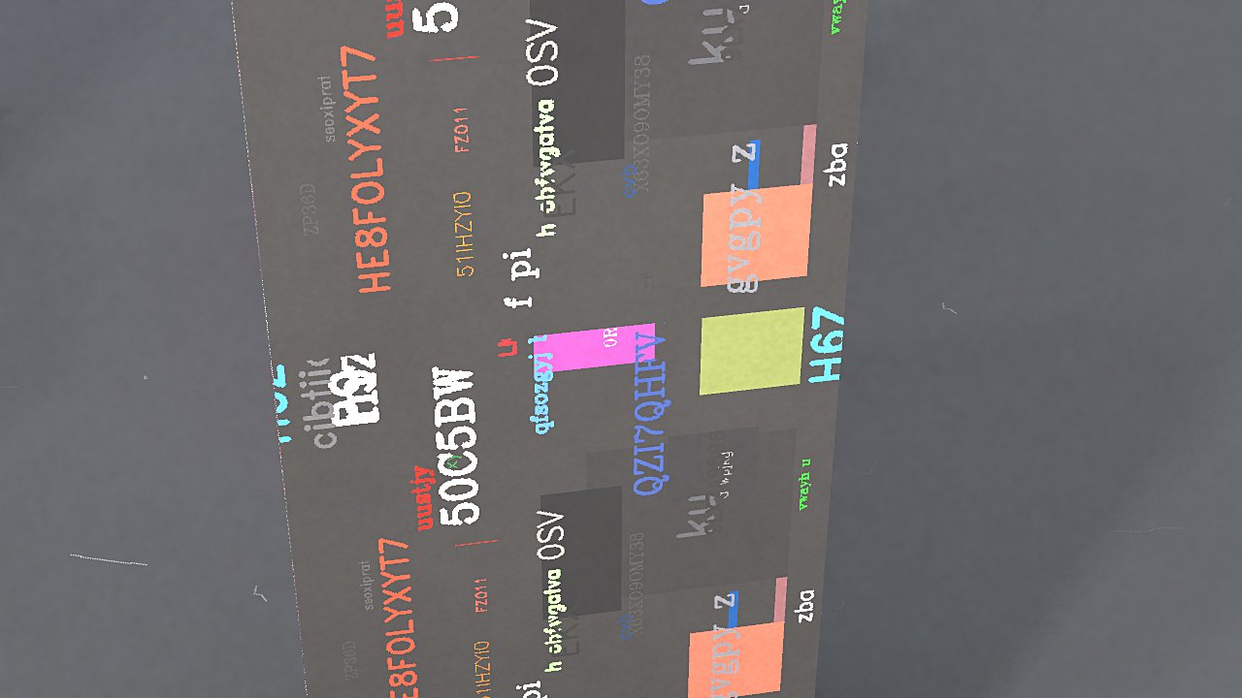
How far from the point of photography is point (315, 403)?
26.2 cm

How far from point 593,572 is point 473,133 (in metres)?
0.068

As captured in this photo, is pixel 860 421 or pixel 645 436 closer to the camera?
pixel 645 436

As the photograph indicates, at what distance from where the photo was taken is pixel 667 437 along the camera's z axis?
0.902 feet

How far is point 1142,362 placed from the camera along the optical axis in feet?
1.552

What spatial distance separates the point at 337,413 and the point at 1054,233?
11.35 inches

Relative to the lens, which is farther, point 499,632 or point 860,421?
point 860,421

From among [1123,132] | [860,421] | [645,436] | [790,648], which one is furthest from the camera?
[1123,132]

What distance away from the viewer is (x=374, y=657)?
0.940 feet

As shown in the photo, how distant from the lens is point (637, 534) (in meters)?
0.283

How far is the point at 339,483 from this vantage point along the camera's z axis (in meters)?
0.269

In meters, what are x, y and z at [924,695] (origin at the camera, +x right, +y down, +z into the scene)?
(0.054, 0.062, 0.390)

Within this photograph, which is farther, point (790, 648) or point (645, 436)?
point (790, 648)

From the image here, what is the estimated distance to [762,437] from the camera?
0.278 m

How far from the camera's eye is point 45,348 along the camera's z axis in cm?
47.5

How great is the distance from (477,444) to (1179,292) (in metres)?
0.268

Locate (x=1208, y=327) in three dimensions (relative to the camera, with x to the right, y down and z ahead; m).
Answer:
(0.129, -0.005, 0.484)

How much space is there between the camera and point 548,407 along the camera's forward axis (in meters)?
0.269

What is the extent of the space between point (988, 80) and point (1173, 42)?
0.058 metres

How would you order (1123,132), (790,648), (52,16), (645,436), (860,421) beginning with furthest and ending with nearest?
(52,16) > (1123,132) > (860,421) > (790,648) > (645,436)

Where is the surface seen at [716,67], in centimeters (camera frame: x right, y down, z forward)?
(1.1, -3.2, 24.6)

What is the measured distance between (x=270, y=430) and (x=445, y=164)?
215 millimetres

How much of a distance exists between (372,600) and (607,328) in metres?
0.049
